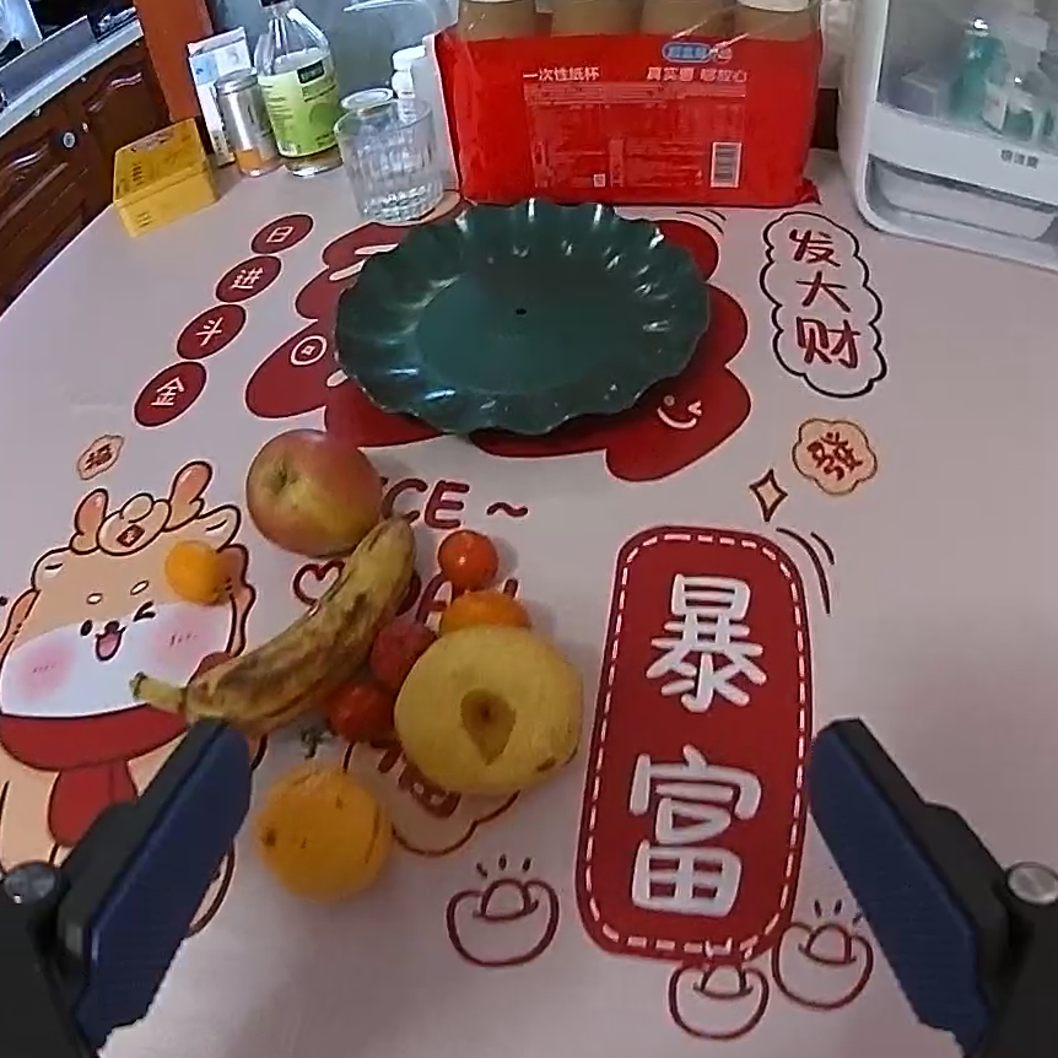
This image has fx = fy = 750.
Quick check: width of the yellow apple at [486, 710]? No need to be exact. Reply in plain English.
Edge to edge, the yellow apple at [486, 710] spans 3 inches.

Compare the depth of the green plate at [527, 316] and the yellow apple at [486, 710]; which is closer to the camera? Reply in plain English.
In the depth comparison of the green plate at [527, 316] and the yellow apple at [486, 710], the closer one is the yellow apple.

